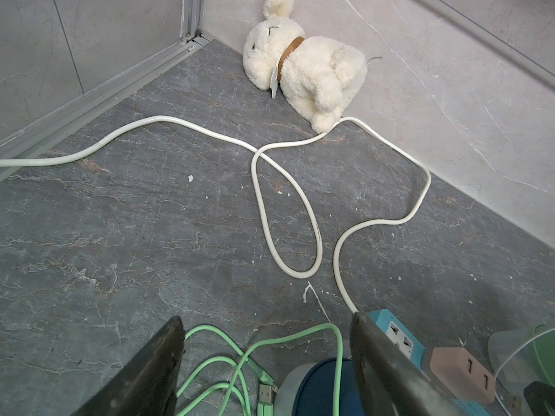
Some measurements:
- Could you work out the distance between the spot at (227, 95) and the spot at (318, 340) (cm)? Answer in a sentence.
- Taking depth into account, the spot at (227, 95) and the spot at (318, 340) are 38.9 centimetres apart.
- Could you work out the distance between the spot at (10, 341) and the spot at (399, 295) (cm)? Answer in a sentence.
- Taking depth into account, the spot at (10, 341) and the spot at (399, 295) are 42.0 centimetres apart.
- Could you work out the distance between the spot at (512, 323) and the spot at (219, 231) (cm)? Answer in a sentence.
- Taking depth into account, the spot at (512, 323) and the spot at (219, 231) are 49.6 centimetres apart.
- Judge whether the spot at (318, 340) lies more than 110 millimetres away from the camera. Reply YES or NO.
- YES
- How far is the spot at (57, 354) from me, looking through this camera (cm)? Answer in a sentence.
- The spot at (57, 354) has a depth from the camera of 18.7 centimetres.
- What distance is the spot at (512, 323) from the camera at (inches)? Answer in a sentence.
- The spot at (512, 323) sits 16.0 inches from the camera.
